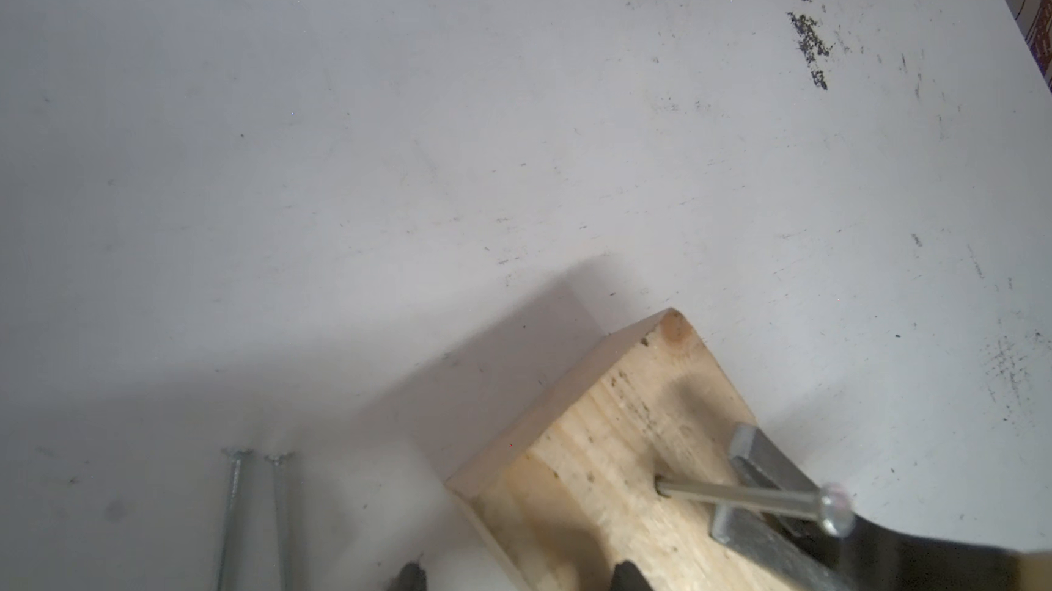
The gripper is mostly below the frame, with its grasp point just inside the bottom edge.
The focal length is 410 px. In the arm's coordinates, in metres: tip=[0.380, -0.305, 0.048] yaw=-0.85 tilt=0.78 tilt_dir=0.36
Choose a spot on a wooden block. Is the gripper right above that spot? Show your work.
Wooden block: pixel (629, 448)
Where the gripper would land: (514, 581)
Offset right in the image ≈ 0.029 m
Offset up in the image ≈ 0.028 m
Image right, in the arm's axes = (cos(yaw), sin(yaw)) = (cos(-0.85), sin(-0.85)) = (0.660, -0.751)
Image up, in the arm's axes = (-sin(yaw), cos(yaw)) = (0.751, 0.660)
Move = offset right · image right + offset up · image up = 0.029 · (0.660, -0.751) + 0.028 · (0.751, 0.660) = (0.040, -0.003) m
New position = tip + move = (0.380, -0.305) + (0.040, -0.003) = (0.420, -0.308) m
Distance to move = √(0.040² + (-0.003)²) = 0.040 m
Lined up (within 0.02 m)? 0.040 ≥ 0.02, so no
